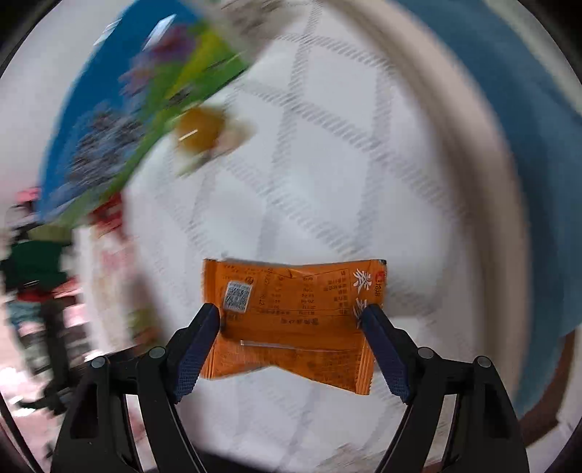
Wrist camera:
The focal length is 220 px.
Input: closer one? the spot at <262, 56> / the spot at <333, 306>
Output: The spot at <333, 306>.
Input: closer one? the spot at <240, 435> / the spot at <306, 123>
Output: The spot at <306, 123>.
Input: closer one? the spot at <438, 328> / the spot at <205, 197>
Output: The spot at <438, 328>.
Input: If I'm looking through this camera, how far away is the spot at <476, 188> in centimeters?
Output: ~9.7 cm.
Input: Say how far the spot at <262, 56> is from the spot at <205, 197>. Answer in centimeters.
Output: ~14.1 cm.
Input: Find the distance between the spot at <438, 328> and the spot at <306, 123>. Answer in centimeters.
Output: ~15.9 cm.
Input: If you stretched a string from the spot at <476, 188> straight to the spot at <240, 435>, how long would it be in centimeters?
Output: ~30.8 cm.
